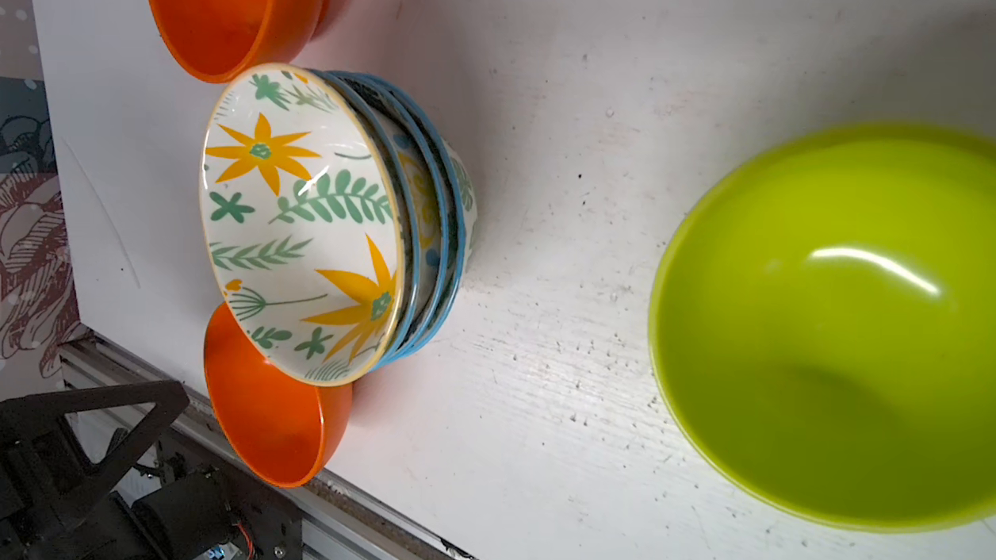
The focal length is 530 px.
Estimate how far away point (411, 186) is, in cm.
19.5
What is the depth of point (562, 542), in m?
0.29
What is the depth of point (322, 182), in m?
0.26
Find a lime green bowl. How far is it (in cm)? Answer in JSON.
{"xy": [896, 308], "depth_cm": 18.1}
